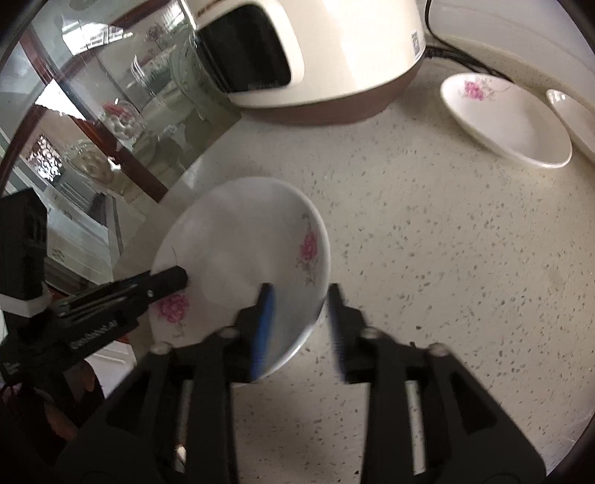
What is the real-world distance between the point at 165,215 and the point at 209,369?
0.25 metres

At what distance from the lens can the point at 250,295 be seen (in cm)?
15.5

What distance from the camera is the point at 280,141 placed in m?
0.25

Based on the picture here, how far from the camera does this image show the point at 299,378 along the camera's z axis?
12.4cm

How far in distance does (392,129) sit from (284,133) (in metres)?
0.13

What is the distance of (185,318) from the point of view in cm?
16.1

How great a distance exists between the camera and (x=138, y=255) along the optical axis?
24.2 centimetres

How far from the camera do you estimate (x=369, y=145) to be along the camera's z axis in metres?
0.20

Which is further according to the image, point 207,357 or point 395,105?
point 395,105

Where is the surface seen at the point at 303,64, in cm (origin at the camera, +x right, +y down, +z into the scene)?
(0.4, -13.1, 13.3)

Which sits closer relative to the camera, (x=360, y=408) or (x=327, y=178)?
(x=360, y=408)

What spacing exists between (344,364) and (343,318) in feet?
0.08

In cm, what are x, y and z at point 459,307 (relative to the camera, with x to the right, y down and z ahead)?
(10.0, 4.1, 11.2)

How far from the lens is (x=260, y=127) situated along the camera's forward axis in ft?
0.93

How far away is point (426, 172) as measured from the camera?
16.7cm

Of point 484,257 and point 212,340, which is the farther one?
point 484,257

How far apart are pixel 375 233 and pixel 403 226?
0.85 inches

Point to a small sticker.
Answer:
[416, 39]
